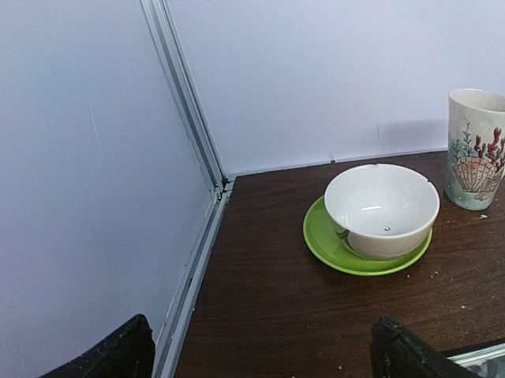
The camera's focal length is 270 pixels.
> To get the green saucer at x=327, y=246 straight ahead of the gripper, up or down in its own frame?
Move down.
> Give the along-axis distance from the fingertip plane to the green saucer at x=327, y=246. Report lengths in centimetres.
Approx. 17.1cm.
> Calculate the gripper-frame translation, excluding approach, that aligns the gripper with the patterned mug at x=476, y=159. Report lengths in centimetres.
Move the gripper 24.5cm right and 3.1cm up.
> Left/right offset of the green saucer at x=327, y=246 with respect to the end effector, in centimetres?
Roughly 7.1cm right.
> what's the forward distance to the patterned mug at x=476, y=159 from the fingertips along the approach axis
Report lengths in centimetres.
Still 16.8cm.
